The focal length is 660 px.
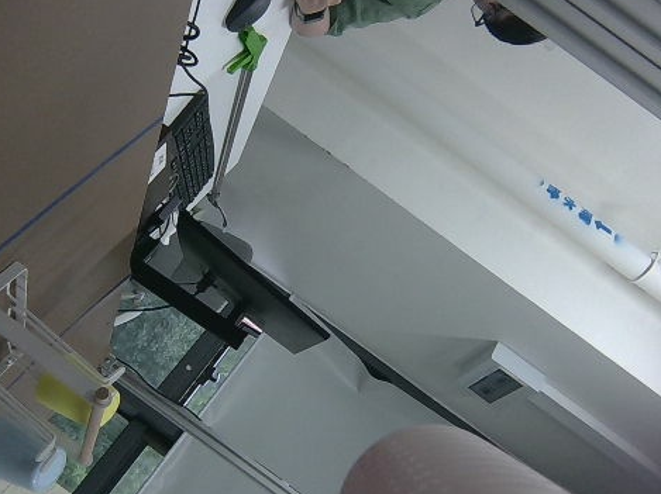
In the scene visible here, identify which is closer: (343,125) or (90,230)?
(90,230)

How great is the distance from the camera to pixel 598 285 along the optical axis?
2.602 metres

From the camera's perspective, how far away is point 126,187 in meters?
0.848

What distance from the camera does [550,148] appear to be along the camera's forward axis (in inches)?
110.21

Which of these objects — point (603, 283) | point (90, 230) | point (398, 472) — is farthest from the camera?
point (603, 283)

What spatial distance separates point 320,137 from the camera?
2.467 meters

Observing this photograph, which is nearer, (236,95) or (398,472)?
(398,472)

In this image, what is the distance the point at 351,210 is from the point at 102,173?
185.8 cm

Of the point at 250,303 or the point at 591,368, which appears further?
the point at 591,368

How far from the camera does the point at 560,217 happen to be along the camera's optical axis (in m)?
2.539

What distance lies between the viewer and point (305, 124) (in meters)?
2.471

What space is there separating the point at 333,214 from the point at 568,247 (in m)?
0.934

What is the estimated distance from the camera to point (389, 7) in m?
1.474

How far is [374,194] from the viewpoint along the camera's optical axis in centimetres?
247.0

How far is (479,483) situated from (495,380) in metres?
2.695

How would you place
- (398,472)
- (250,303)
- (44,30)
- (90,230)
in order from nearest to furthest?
(398,472) → (44,30) → (90,230) → (250,303)

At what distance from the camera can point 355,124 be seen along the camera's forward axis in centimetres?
256.6

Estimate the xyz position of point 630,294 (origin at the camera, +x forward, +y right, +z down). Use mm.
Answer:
(2639, 1185, 191)

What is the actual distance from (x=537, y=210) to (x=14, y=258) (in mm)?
2207

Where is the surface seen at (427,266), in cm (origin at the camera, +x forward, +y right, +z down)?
(258.0, 37.9, 7.8)

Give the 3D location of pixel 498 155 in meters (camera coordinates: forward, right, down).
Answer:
(2.543, 0.636, -0.347)

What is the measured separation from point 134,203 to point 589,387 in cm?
220.3

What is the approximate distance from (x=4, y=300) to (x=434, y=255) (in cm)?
195.8
